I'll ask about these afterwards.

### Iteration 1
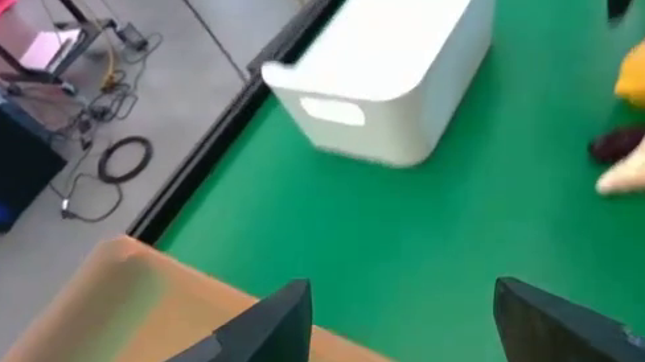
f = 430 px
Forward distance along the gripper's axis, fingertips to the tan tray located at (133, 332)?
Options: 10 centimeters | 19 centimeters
19 centimeters

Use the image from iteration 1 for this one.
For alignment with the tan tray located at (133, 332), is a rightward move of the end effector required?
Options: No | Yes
No


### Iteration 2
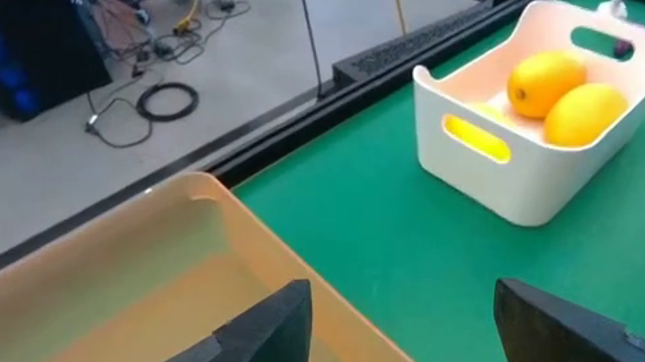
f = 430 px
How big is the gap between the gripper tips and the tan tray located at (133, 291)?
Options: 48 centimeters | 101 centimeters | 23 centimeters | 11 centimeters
23 centimeters


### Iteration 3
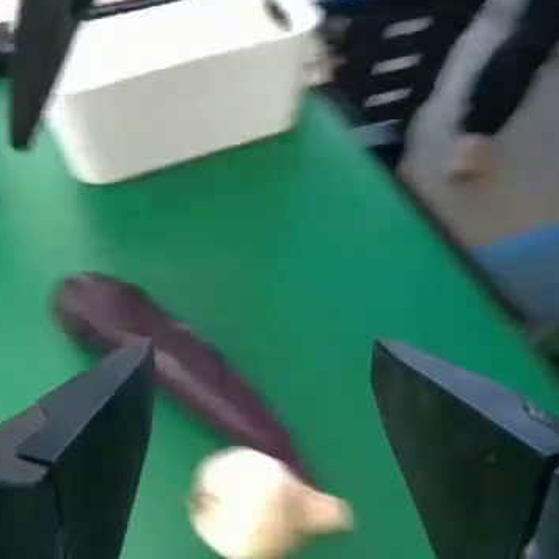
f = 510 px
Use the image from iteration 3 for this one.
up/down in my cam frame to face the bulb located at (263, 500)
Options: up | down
down

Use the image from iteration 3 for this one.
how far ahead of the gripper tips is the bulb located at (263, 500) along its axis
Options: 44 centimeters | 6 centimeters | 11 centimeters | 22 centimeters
6 centimeters

